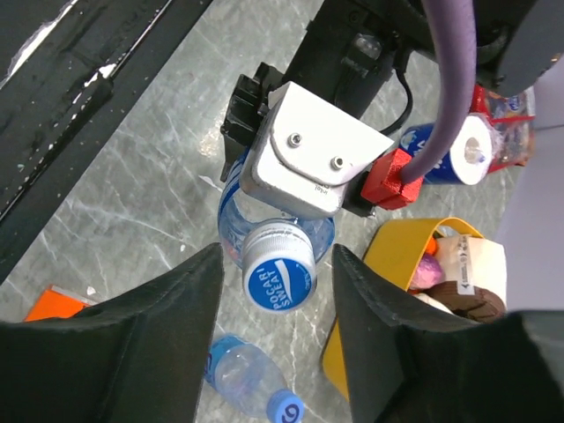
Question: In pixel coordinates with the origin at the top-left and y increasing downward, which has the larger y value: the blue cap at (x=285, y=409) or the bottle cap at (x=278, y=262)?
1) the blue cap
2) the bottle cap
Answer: 1

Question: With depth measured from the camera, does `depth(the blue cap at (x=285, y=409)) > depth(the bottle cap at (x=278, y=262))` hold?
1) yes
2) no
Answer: 1

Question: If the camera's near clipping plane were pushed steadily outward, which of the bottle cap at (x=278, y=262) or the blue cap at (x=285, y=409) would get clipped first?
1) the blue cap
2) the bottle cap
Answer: 2

